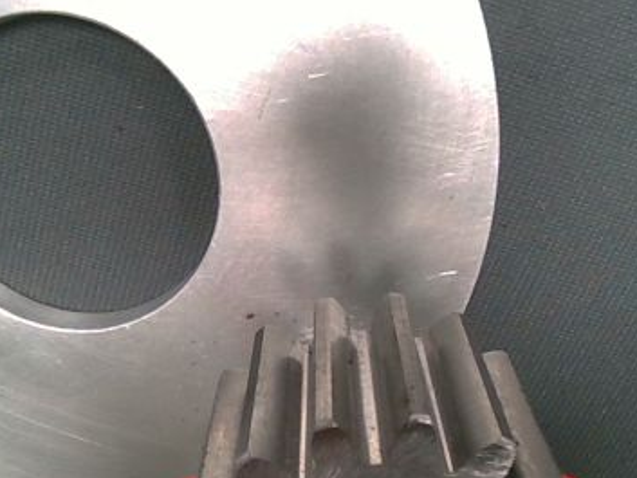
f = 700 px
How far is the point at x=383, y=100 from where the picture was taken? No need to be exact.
Close to 103 mm.
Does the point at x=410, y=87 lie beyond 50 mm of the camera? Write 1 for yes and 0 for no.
1
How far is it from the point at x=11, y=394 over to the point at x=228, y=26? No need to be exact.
Around 70 mm, point to point.
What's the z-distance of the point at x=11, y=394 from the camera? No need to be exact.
Maybe 115 mm.
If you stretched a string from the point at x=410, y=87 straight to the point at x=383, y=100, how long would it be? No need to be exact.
4 mm or so.
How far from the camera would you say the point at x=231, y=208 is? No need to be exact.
It's about 107 mm away.
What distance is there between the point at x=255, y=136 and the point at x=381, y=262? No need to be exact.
Close to 28 mm.
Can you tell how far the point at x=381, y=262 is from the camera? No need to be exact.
Maybe 111 mm.
